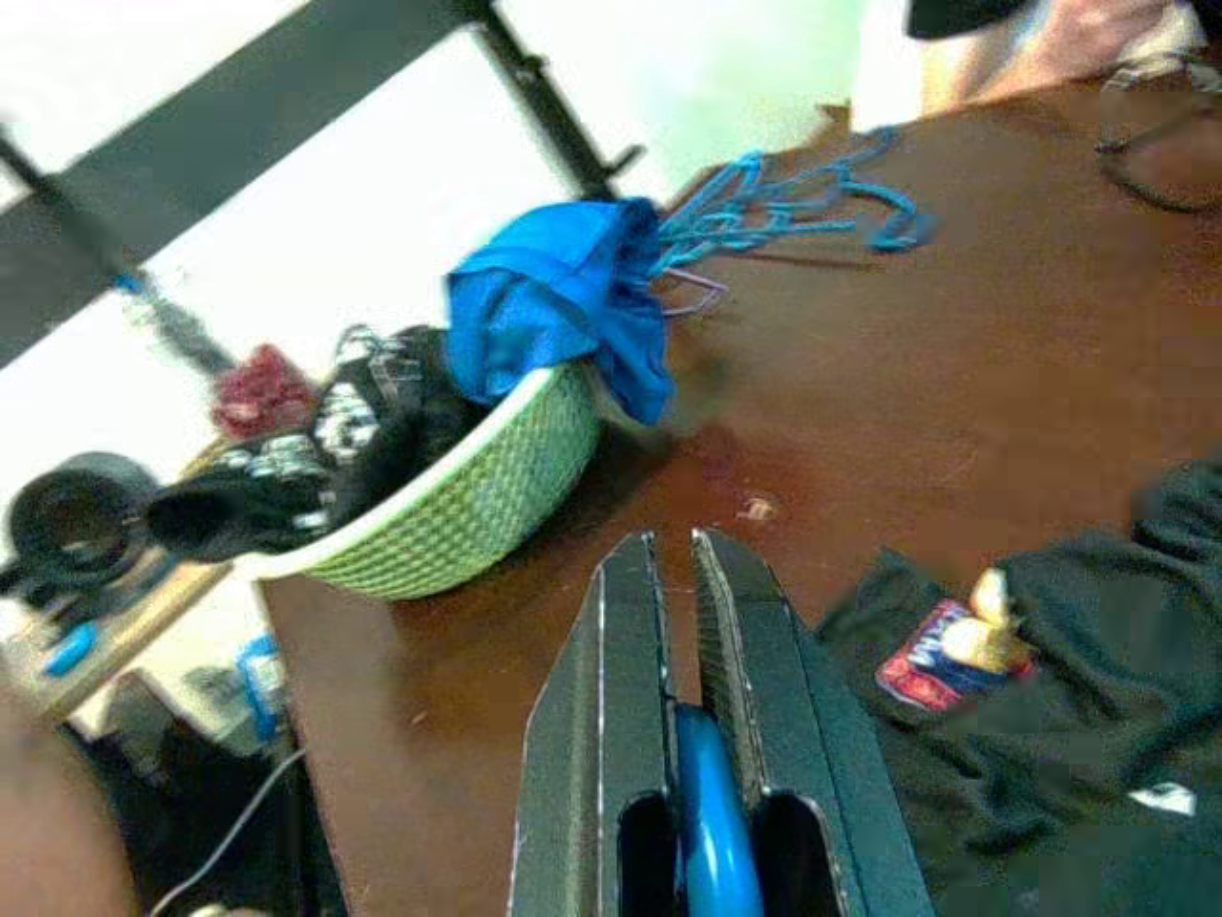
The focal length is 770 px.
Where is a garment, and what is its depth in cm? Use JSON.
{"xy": [554, 291], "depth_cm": 43.7}
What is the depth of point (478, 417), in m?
0.513
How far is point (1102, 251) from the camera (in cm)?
36.6
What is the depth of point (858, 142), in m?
0.662
